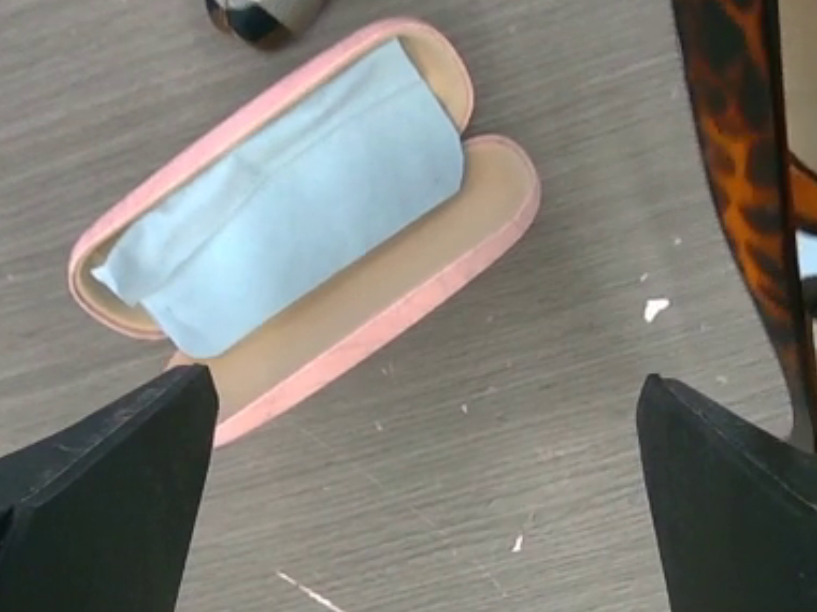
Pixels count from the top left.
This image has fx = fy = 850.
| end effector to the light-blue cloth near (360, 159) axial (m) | 0.16 |
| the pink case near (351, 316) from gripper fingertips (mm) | 143 |
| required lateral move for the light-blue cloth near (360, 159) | left |
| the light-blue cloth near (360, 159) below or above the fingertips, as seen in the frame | above |
